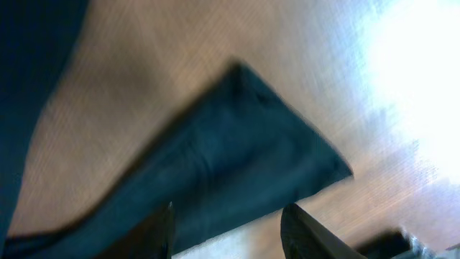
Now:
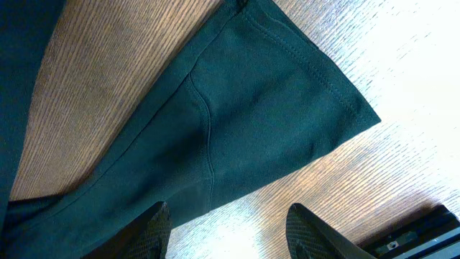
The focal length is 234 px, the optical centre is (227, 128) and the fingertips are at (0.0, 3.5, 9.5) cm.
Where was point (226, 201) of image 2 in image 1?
[222, 231]
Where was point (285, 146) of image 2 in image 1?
[273, 191]
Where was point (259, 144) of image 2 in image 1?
[250, 191]
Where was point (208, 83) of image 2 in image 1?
[206, 147]
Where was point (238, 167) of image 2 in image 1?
[231, 208]
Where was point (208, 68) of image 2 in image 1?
[205, 136]
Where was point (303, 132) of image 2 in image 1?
[289, 181]
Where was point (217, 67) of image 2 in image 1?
[213, 135]
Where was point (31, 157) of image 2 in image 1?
[27, 201]
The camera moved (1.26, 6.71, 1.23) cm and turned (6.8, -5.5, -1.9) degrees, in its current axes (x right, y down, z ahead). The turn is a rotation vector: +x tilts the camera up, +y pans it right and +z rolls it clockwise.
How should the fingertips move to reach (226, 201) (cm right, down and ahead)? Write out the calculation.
In image 1: (222, 231)
Lens distortion: small
With the camera's turn undone = (222, 231) rotated by (-6.8, 5.5, 1.9) degrees = (241, 267)
Parallax in y = 267 − 201 = 66 px
Pixels from centre = 267 − 128 = 139 px
Depth = (focal length × move down − pixels from centre × move ahead) ÷ parallax = (234 × 6.71 − 139 × 1.23) ÷ 66 = (1570.14 − 170.97) ÷ 66 = 1399.17 ÷ 66 = 21.2 cm
Right of the camera = (x − centre x) × depth ÷ focal length = (226 − 227) × 21.2 ÷ 234 = -0.1 cm
Down from the camera = (y − centre y) × depth ÷ focal length = (201 − 128) × 21.2 ÷ 234 = 6.6 cm
From the fingertips = (right, down, depth) − fingertips = (-0.1, 6.6, 21.2) − (0.0, 3.5, 9.5) = (-0.1, 3.1, 11.7) cm
Between the fingers? no
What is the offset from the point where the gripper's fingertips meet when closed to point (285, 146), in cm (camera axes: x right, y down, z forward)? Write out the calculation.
In image 1: (273, 191)
Lens distortion: small
With the camera's turn undone = (273, 191) rotated by (-6.8, 5.5, 1.9) degrees = (297, 226)
Parallax in y = 226 − 146 = 80 px
Pixels from centre = 226 − 128 = 98 px
Depth = (focal length × move down − pixels from centre × move ahead) ÷ parallax = (234 × 6.71 − 98 × 1.23) ÷ 80 = (1570.14 − 120.54) ÷ 80 = 1449.6 ÷ 80 = 18.1 cm
Right of the camera = (x − centre x) × depth ÷ focal length = (285 − 227) × 18.1 ÷ 234 = 4.5 cm
Down from the camera = (y − centre y) × depth ÷ focal length = (146 − 128) × 18.1 ÷ 234 = 1.4 cm
From the fingertips = (right, down, depth) − fingertips = (4.5, 1.4, 18.1) − (0.0, 3.5, 9.5) = (4.5, -2.1, 8.6) cm
Between the fingers? no
